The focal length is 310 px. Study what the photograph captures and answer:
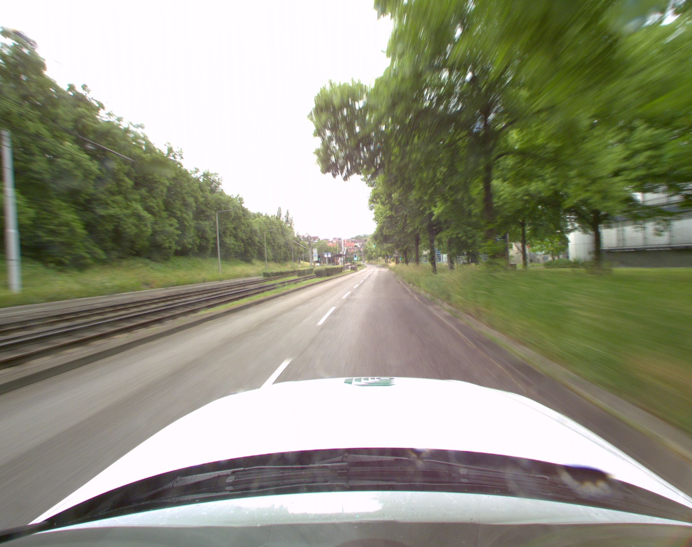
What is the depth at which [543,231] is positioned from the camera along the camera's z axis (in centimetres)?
2203

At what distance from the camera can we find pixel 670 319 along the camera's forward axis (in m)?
3.17

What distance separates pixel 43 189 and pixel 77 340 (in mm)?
25120

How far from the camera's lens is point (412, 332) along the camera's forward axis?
22.6ft

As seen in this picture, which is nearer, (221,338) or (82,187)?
(221,338)

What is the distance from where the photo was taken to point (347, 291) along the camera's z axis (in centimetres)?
1758

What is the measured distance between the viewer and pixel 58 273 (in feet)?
86.3

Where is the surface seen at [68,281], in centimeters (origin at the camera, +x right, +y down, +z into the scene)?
(-2089, 56, 2479)

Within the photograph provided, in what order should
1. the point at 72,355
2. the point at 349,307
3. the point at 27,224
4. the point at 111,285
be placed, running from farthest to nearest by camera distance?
the point at 111,285 → the point at 27,224 → the point at 349,307 → the point at 72,355

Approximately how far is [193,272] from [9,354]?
39.1 m

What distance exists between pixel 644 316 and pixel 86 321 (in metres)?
14.7

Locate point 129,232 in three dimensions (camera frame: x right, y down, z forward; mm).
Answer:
(-21474, -4103, 32093)

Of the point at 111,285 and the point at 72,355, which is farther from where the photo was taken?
the point at 111,285

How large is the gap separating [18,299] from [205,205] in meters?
36.8

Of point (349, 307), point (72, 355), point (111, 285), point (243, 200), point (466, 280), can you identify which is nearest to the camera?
point (72, 355)

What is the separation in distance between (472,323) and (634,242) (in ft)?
117

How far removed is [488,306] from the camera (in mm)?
6270

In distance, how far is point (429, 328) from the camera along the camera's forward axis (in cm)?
739

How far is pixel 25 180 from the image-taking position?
24487 mm

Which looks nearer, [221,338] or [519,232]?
[221,338]

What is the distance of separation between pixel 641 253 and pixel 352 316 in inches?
1422

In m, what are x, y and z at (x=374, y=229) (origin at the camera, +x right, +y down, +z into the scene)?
(3.38, -4.98, 34.78)

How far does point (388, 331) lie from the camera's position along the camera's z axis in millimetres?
6961
